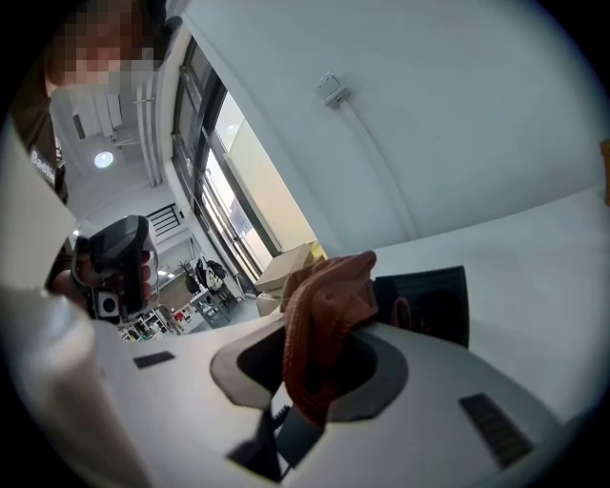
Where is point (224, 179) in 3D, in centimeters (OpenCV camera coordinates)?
(-100.4, -76.6, 148.6)

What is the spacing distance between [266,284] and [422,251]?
56.6cm

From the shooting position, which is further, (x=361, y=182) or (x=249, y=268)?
(x=249, y=268)

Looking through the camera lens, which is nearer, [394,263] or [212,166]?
[394,263]

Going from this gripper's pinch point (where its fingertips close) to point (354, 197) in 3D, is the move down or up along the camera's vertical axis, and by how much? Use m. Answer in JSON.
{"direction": "up", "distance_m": 0.207}

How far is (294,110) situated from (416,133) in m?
0.413

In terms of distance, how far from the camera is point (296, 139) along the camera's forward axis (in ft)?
1.511

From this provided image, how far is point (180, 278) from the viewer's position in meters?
3.056

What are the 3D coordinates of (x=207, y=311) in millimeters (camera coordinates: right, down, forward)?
(-2021, 1342, 2362)

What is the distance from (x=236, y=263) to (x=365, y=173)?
2763 millimetres

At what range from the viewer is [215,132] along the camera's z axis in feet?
4.113

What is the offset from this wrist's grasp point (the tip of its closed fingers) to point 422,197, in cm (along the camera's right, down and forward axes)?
(32.5, -18.2, 22.3)

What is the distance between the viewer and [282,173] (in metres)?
0.560

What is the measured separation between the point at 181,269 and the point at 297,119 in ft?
14.716

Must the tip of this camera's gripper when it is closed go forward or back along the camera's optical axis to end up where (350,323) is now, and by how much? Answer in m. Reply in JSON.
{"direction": "back", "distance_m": 0.033}

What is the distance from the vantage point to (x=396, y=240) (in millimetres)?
430

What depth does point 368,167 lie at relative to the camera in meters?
0.382

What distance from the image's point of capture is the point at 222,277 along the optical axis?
2897 millimetres

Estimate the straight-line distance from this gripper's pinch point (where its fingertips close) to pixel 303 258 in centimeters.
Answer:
43.5

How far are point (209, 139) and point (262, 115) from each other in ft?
4.460

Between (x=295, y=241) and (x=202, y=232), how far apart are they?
10.199 feet

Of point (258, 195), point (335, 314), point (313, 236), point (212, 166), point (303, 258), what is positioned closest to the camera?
point (335, 314)

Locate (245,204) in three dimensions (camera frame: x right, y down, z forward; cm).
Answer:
(-65.2, -40.7, 138.1)

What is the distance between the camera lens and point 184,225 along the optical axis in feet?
11.288

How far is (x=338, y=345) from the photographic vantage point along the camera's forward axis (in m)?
0.073

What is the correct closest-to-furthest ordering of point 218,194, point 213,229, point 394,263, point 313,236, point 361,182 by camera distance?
point 394,263
point 361,182
point 313,236
point 218,194
point 213,229

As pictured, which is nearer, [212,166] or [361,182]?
[361,182]
